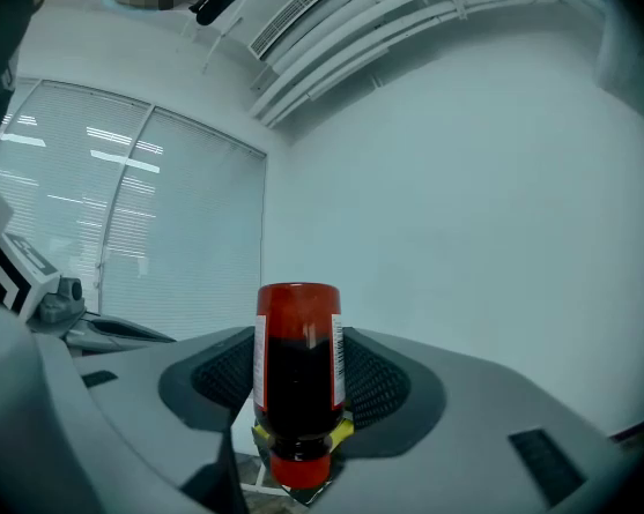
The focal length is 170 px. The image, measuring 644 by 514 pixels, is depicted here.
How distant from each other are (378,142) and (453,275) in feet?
3.26

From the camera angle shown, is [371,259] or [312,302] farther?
[371,259]

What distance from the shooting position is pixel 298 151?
1.65 metres

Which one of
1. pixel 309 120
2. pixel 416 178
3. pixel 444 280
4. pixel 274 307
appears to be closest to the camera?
pixel 274 307

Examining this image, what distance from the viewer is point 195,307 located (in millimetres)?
995

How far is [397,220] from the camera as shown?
3.250ft

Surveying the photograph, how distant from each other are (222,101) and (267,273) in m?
1.74

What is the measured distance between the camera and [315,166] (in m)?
1.47

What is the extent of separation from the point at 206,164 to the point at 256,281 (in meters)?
1.04

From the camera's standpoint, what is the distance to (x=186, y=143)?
948 mm

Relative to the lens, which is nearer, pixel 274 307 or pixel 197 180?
pixel 274 307

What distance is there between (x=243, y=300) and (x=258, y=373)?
4.409ft

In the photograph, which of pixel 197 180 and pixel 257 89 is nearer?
pixel 197 180

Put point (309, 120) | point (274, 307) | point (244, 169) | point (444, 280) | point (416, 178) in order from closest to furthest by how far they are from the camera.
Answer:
point (274, 307) < point (444, 280) < point (416, 178) < point (244, 169) < point (309, 120)

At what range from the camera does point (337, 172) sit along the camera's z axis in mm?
1309

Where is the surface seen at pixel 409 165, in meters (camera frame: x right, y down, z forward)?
(0.555, -0.552, 0.948)

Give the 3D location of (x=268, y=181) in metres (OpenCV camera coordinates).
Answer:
(-0.499, -0.714, 1.514)

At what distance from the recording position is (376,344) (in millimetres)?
81

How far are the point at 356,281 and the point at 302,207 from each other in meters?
0.83

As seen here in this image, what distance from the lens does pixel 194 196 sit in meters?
1.02

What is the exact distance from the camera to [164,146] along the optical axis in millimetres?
822

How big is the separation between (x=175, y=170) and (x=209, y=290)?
91.4 centimetres

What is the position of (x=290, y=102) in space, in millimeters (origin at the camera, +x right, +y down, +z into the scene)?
(-265, -1459, 1270)
